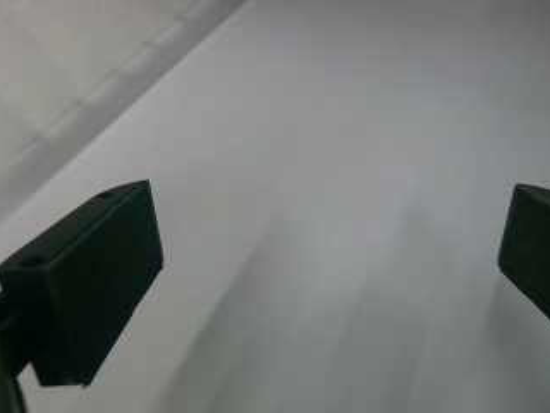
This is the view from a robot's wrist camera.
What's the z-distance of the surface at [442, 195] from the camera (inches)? 5.5 inches, roughly.
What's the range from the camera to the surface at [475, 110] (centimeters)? Roughly 15.9 centimeters from the viewpoint.
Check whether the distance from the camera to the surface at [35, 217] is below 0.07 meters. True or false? False.
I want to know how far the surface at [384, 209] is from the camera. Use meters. The depth is 0.139 meters.
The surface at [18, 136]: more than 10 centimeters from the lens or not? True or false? True.
